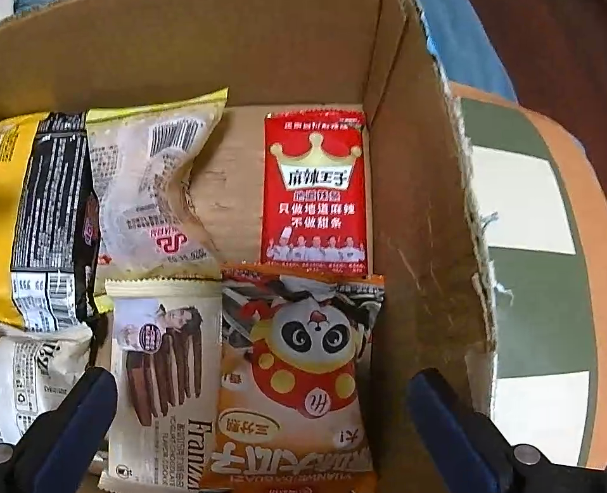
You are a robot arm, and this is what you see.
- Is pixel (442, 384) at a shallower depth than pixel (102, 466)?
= yep
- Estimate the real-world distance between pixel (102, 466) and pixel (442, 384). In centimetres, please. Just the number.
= 16.8
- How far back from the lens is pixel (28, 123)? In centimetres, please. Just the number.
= 19.9
